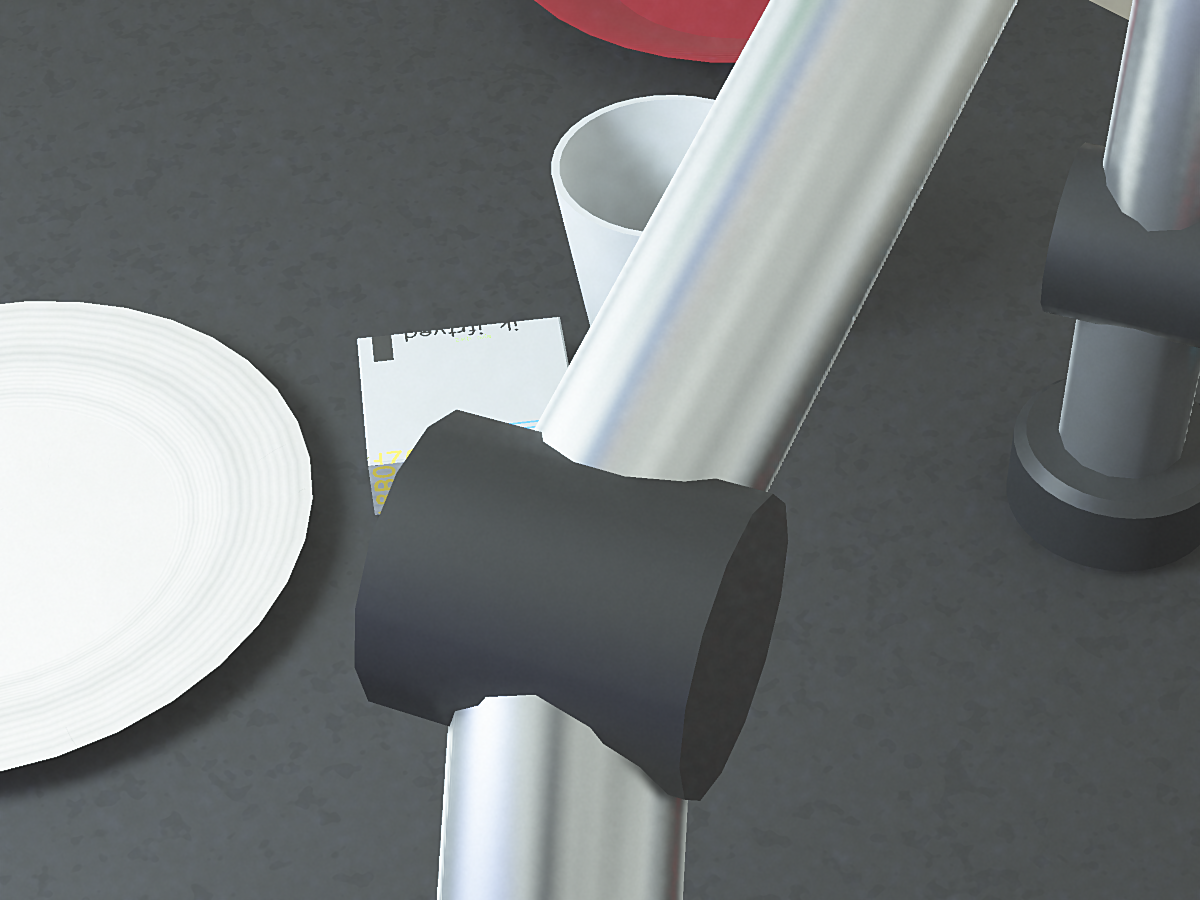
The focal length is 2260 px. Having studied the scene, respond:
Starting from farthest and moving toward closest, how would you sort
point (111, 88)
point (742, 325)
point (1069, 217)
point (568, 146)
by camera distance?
point (111, 88), point (568, 146), point (1069, 217), point (742, 325)

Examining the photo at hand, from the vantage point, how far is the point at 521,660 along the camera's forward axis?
0.392 metres

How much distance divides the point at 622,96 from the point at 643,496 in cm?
65.3

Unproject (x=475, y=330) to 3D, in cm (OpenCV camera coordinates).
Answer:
(-4.8, -4.6, 87.4)

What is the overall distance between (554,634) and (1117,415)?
1.417 feet

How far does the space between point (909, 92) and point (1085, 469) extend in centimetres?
39.0

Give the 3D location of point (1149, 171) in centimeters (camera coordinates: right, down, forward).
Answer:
(17.4, -8.8, 71.4)

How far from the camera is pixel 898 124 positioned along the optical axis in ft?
1.418

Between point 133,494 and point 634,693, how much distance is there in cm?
49.6

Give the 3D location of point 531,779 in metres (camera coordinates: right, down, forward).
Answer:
(-0.012, 0.057, 0.393)

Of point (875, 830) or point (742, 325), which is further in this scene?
point (875, 830)

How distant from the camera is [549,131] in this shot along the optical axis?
3.317 feet

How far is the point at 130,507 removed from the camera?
84.2 centimetres

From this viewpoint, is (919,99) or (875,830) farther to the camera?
(875,830)

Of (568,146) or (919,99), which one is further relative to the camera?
(568,146)

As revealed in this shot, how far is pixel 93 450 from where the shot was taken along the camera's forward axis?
2.837 feet

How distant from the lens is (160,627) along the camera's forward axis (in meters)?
0.791

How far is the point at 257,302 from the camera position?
0.931 meters

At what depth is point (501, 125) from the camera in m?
1.015

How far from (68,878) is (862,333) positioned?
37.9 cm

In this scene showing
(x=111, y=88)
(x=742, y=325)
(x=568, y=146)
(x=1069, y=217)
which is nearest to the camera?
(x=742, y=325)

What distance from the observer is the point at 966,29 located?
44.2 centimetres

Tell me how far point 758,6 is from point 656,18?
0.049 meters
